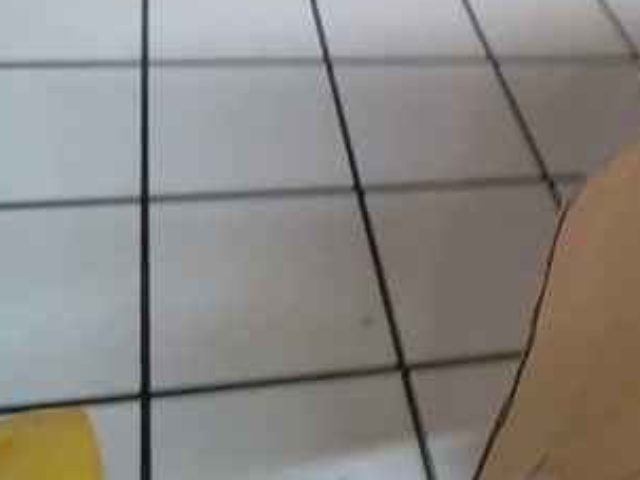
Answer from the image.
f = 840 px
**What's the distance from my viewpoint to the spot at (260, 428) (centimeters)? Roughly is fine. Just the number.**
32

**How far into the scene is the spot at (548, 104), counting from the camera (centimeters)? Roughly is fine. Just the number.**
46

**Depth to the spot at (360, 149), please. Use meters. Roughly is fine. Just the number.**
0.42

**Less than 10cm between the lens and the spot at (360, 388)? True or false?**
False

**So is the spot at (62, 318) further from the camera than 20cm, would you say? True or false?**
True

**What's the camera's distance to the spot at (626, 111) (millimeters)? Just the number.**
465

